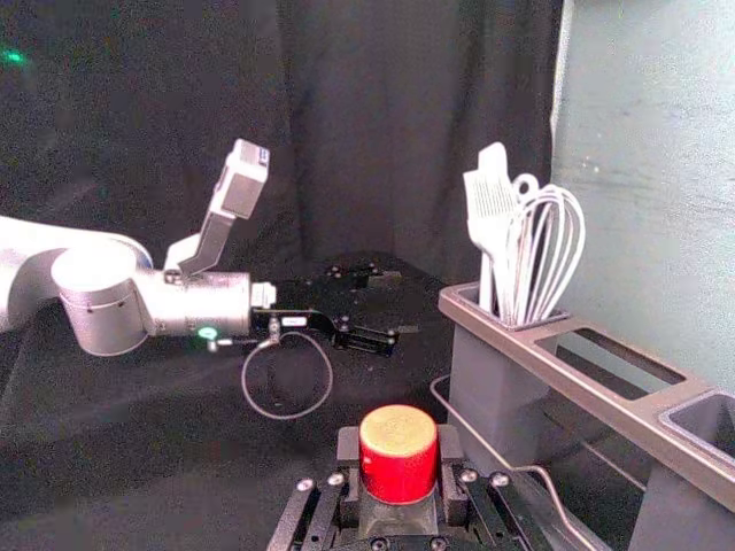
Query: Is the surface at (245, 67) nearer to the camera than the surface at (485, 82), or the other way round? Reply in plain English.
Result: Between the surface at (485, 82) and the surface at (245, 67), the one closer to the camera is the surface at (245, 67).
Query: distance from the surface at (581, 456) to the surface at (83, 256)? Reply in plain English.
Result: The real-world distance between the surface at (581, 456) and the surface at (83, 256) is approximately 18.0 inches.
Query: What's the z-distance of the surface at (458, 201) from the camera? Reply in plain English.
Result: By my estimate, the surface at (458, 201) is 36.0 inches from the camera.
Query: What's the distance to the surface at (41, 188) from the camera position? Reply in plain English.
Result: From where the picture was taken, the surface at (41, 188) is about 26.7 inches away.
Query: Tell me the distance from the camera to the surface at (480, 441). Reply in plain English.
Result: Along the camera's viewing axis, the surface at (480, 441) is 12.2 inches out.
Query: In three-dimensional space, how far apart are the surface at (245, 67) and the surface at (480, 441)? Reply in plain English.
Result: From the surface at (245, 67) to the surface at (480, 441) it is 25.4 inches.
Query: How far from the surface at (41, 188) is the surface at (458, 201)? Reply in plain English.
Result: Taking depth into account, the surface at (458, 201) and the surface at (41, 188) are 28.3 inches apart.
